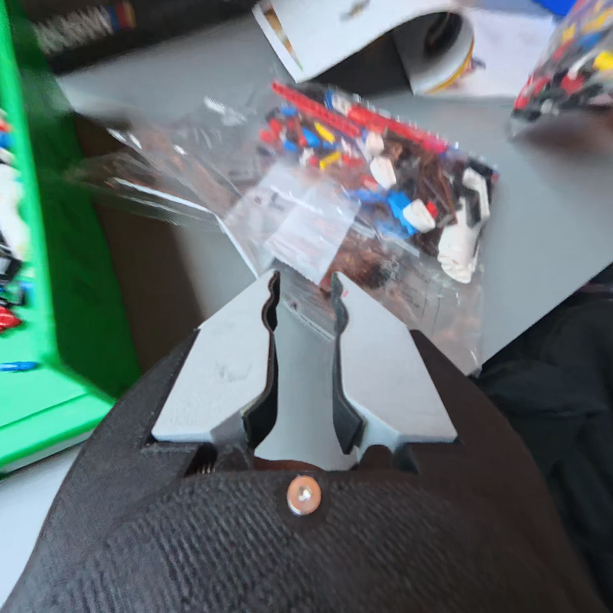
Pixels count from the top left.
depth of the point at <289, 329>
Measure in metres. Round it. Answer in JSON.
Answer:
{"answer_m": 0.20}
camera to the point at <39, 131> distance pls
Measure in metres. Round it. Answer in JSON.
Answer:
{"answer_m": 0.13}
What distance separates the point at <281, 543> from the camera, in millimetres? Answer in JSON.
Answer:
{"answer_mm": 45}
